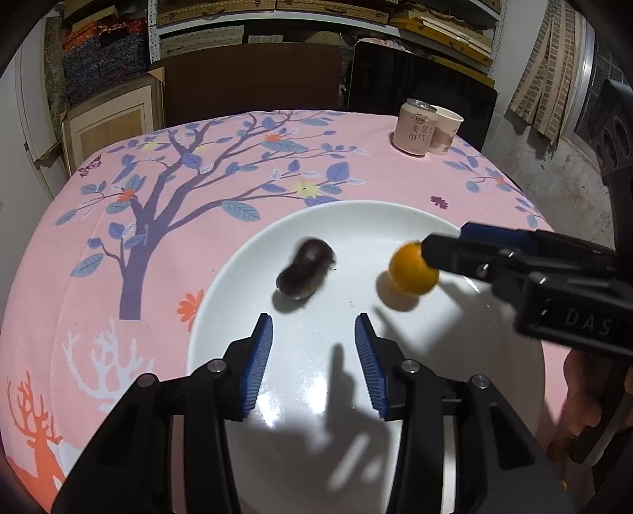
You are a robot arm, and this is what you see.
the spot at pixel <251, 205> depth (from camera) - 238 mm.
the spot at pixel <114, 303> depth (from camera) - 152 mm.
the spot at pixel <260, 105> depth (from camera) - 956 mm.
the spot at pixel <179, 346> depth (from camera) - 144 mm.
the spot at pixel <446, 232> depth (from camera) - 198 mm.
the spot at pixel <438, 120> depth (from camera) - 329 mm.
